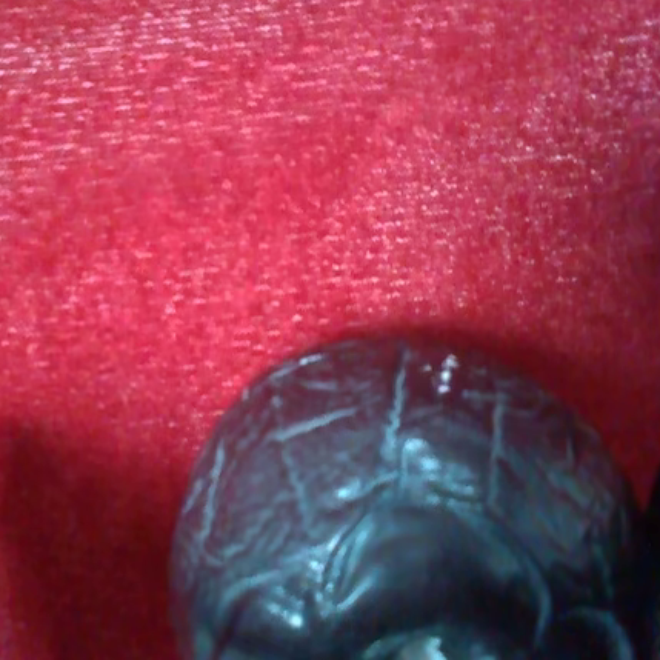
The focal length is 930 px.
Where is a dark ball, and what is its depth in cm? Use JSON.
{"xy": [403, 523], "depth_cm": 10.0}
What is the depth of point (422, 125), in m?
0.14
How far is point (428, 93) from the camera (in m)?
0.14
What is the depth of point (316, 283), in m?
0.15
